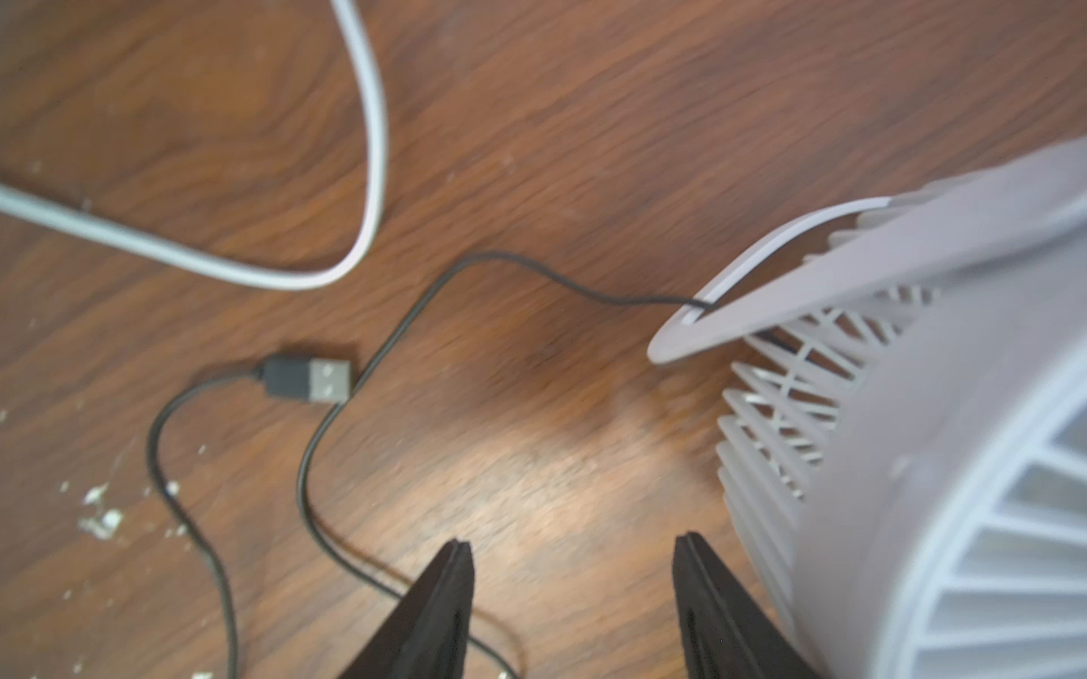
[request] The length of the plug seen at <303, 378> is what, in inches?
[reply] 1 in
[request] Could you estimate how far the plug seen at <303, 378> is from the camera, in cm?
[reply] 13 cm
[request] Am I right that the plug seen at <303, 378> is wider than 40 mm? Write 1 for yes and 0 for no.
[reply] 0
